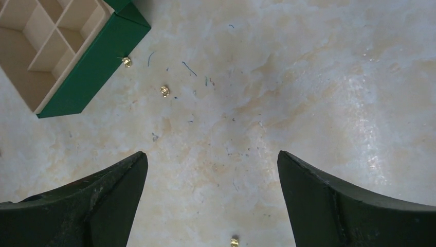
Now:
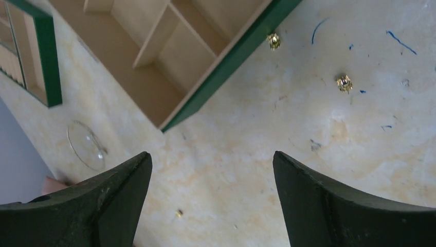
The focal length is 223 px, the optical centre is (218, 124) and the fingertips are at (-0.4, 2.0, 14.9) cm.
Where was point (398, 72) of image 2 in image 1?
[190, 86]
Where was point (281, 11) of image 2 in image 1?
[129, 44]
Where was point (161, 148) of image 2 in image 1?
[50, 147]
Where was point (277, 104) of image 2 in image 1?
[132, 106]
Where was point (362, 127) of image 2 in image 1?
[178, 122]
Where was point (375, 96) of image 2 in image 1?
[181, 101]
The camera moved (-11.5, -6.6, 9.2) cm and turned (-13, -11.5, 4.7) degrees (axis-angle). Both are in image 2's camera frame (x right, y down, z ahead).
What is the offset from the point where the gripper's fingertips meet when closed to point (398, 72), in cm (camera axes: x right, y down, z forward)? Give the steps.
Match in image 1: (190, 86)
Lens distortion: small
With the camera's turn undone = (190, 86) rotated by (13, 11.5, -4.7) degrees = (229, 32)
Disparity in x = 229 - 398 = -169 px
Pixels from centre = 229 - 218 = 11 px
Depth = (focal length × move right - pixels from centre × move ahead) / disparity = (223 × (-11.5) - 11 × 9.2) / (-169) = (-2564.5 - 101.2) / (-169) = -2665.7 / (-169) = 15.8 cm
Right of the camera ≈ 13.0 cm
Down from the camera ≈ -3.8 cm
Offset = (right, down, depth) - fingertips = (13.0, -3.8, 15.8) - (-0.4, 2.0, 14.9) = (13.4, -5.8, 0.9) cm
Between the fingers? no
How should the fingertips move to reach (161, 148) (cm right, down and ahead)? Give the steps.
Match in image 1: (50, 147)
Lens distortion: small
With the camera's turn undone = (50, 147) rotated by (13, 11.5, -4.7) degrees = (112, 107)
Disparity in x = 112 - 161 = -49 px
Pixels from centre = 112 - 218 = -106 px
Depth = (focal length × move right - pixels from centre × move ahead) / disparity = (223 × (-11.5) - (-106) × 9.2) / (-49) = (-2564.5 - (-975.2)) / (-49) = -1589.3 / (-49) = 32.4 cm
Right of the camera = (x - centre x) × depth / focal length = (161 - 218) × 32.4 / 223 = -8.3 cm
Down from the camera = (y - centre y) × depth / focal length = (148 - 124) × 32.4 / 223 = 3.5 cm
Offset = (right, down, depth) - fingertips = (-8.3, 3.5, 32.4) - (-0.4, 2.0, 14.9) = (-7.9, 1.5, 17.5) cm
Between the fingers? no
